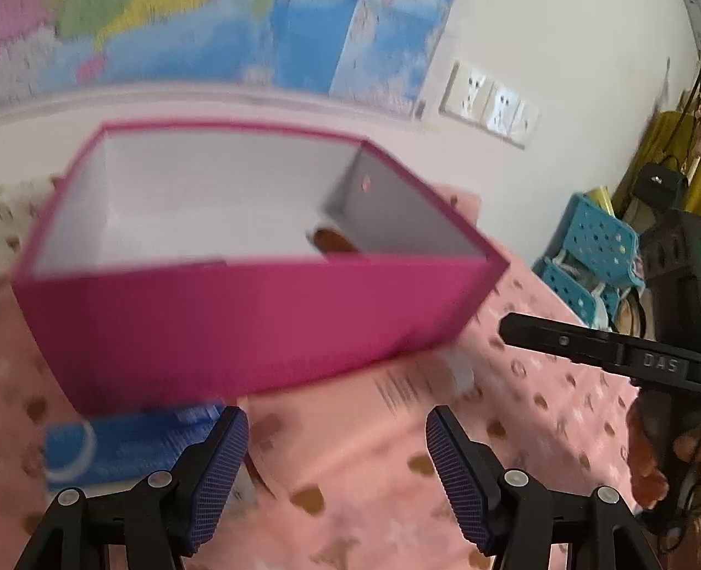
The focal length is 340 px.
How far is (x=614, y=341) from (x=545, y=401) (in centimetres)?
18.6

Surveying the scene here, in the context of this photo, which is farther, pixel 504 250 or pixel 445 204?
pixel 504 250

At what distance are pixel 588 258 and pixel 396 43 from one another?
2.493ft

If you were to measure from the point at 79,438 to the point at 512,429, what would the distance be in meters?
0.302

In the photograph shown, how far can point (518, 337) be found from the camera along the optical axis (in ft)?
0.575

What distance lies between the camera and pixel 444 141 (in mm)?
489

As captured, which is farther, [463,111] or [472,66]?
[463,111]

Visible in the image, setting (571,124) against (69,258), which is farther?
(571,124)

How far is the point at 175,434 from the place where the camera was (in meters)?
0.140

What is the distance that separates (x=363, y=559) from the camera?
13.5 cm

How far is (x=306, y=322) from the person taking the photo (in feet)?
0.564

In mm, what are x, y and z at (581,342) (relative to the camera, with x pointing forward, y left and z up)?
(143, -119, -26)

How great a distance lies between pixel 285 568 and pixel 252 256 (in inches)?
10.20

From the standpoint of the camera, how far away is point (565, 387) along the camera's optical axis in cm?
30.2

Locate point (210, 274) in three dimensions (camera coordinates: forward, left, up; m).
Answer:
(0.127, 0.056, 0.005)

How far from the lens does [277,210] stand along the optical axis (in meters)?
0.392

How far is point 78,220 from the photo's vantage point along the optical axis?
0.617 ft

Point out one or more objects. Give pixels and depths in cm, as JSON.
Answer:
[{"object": "magenta box", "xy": [253, 317], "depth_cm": 15.3}, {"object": "pink tube", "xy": [364, 410], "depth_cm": 19.4}, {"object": "brown handle", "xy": [330, 239], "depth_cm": 34.3}]
